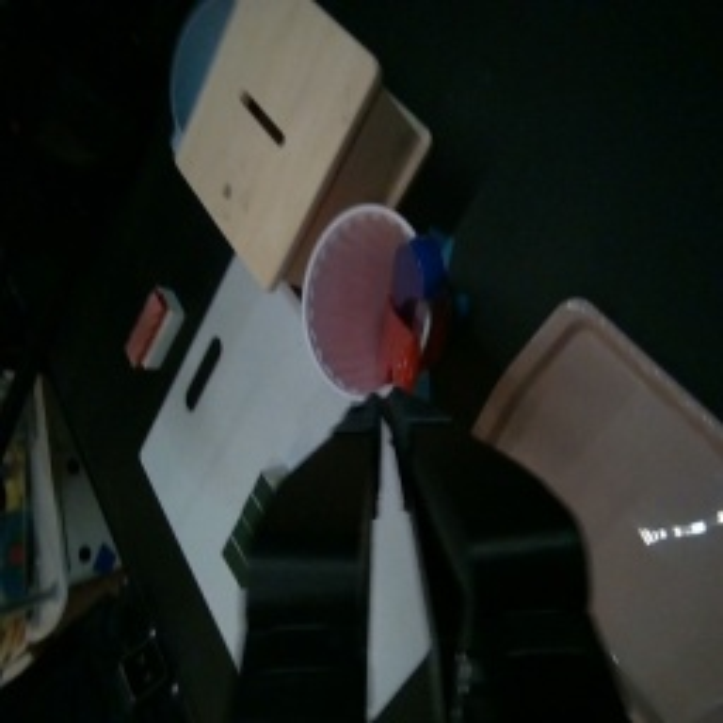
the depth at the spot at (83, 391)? 621 millimetres
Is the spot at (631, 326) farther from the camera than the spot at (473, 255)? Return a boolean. false
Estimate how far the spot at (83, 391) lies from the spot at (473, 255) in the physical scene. 562 millimetres
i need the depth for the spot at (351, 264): 322 millimetres
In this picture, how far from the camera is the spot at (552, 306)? 328 millimetres
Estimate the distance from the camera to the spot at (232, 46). 331 millimetres
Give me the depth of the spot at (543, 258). 329 millimetres
